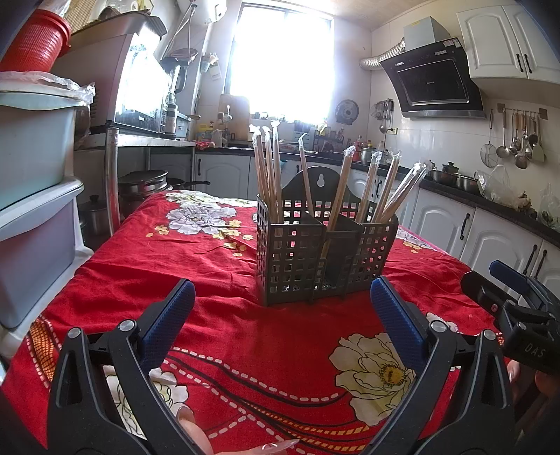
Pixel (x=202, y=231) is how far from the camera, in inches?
Approx. 16.4 inches
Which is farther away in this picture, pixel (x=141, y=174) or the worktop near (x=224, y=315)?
Pixel (x=141, y=174)
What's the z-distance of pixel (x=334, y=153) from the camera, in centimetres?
Approx. 197.3 centimetres
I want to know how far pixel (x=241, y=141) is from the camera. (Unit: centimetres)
Approx. 189.7 centimetres
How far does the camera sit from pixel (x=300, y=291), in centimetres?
Approx. 25.0 centimetres
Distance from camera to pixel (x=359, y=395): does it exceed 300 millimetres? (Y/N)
N
